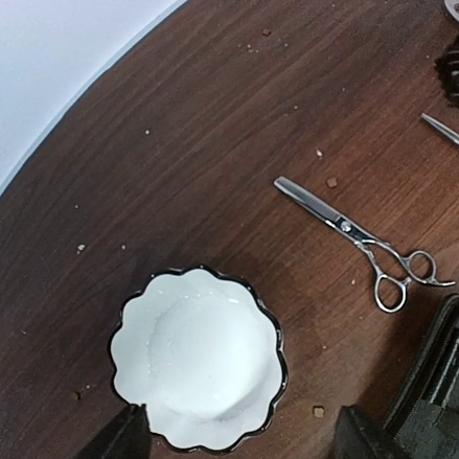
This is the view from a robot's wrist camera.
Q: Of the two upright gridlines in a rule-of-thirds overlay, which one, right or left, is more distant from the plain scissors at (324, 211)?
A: Left.
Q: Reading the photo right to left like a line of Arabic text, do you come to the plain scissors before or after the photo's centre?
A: Before.
